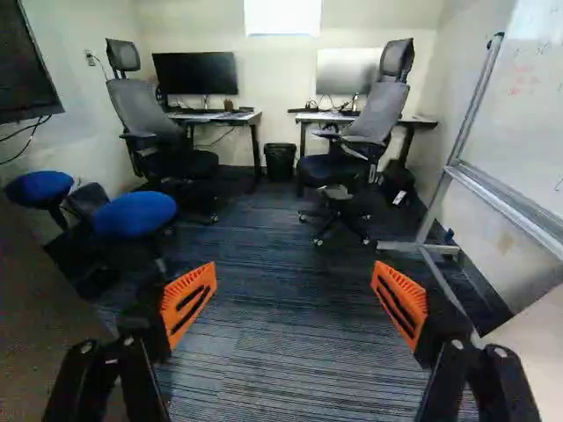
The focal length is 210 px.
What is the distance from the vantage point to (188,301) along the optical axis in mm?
147

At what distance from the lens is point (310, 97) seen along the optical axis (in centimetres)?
228.3

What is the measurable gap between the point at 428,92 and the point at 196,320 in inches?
105.98

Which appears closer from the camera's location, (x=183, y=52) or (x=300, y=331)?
(x=300, y=331)

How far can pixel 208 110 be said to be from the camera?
2.386 m

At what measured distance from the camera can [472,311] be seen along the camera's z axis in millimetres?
1134

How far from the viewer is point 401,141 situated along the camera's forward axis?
2.336 metres

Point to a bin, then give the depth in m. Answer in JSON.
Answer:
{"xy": [281, 161], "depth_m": 2.462}

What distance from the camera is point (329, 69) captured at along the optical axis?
79.89 inches

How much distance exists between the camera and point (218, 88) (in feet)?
7.175

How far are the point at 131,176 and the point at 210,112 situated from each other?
1069mm

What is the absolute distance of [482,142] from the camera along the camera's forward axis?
36.27 inches

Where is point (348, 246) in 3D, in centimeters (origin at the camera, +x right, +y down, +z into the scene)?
(44.9, 20.4, 158.1)

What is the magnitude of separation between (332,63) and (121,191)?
2421 millimetres

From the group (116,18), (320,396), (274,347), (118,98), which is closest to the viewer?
(320,396)

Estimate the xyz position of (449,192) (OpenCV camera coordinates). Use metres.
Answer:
(1.227, -0.204, 1.596)

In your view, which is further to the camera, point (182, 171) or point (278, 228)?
point (278, 228)

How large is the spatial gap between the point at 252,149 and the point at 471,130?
2.232m
